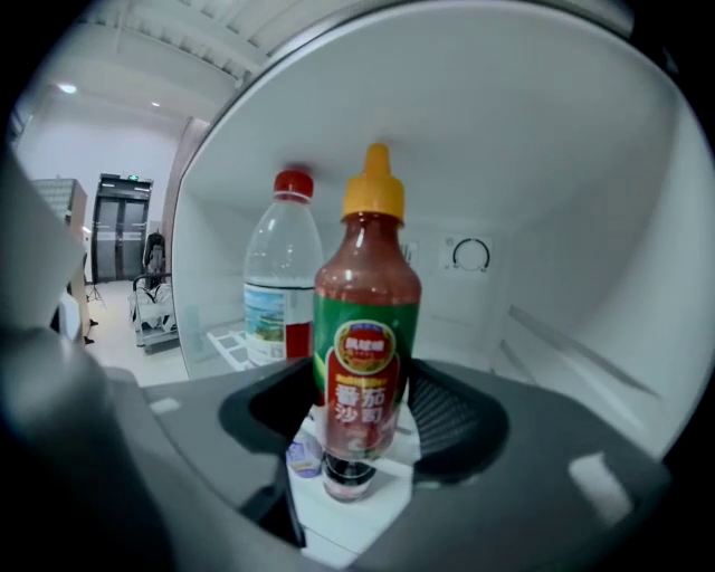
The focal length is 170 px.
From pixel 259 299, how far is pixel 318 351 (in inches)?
2.35

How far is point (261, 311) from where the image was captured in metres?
0.103

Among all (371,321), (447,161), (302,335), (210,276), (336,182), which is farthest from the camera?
(210,276)

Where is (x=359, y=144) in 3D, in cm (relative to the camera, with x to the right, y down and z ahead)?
(-0.1, -8.1, 8.6)

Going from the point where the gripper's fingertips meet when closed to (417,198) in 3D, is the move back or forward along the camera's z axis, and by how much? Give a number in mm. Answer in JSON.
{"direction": "forward", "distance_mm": 44}

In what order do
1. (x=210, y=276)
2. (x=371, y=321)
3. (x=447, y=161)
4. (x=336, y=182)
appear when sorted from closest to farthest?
1. (x=371, y=321)
2. (x=447, y=161)
3. (x=336, y=182)
4. (x=210, y=276)

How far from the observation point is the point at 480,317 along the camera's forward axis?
0.184 m

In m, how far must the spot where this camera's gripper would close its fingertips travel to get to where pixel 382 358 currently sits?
0.049

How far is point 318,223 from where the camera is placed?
0.289m

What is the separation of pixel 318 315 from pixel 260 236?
0.275ft

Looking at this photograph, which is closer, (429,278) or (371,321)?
(371,321)

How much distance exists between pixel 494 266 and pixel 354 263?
7.74 inches

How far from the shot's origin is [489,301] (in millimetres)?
178

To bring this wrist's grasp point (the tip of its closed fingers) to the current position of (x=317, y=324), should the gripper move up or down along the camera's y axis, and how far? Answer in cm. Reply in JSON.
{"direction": "up", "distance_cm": 3.3}

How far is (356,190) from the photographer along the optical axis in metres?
0.073

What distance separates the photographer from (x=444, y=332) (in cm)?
20.5

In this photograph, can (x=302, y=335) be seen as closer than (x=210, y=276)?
Yes

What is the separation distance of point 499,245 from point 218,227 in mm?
363

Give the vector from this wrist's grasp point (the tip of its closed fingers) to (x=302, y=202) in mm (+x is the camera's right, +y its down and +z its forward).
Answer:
(-38, -112, 13)

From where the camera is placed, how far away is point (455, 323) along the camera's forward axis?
0.199 m

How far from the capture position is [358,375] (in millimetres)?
65

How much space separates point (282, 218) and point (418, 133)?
103 mm

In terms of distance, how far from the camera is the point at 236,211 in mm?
201

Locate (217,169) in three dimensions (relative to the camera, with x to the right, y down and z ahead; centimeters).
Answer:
(-13.1, -10.1, 11.0)

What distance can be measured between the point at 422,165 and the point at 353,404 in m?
0.144

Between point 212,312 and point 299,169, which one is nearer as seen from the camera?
point 299,169

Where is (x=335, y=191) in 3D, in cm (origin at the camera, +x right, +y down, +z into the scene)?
(-2.5, -8.9, 15.9)
